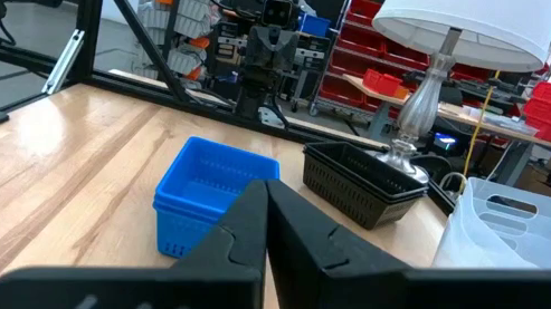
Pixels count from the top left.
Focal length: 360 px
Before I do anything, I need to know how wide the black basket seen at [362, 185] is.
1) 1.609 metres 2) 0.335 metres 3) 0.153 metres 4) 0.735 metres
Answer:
3) 0.153 metres
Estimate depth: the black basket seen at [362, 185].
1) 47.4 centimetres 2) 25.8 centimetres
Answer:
1) 47.4 centimetres
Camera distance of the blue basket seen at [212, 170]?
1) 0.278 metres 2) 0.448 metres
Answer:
2) 0.448 metres
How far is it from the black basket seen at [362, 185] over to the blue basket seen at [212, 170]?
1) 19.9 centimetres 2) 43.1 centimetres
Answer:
1) 19.9 centimetres
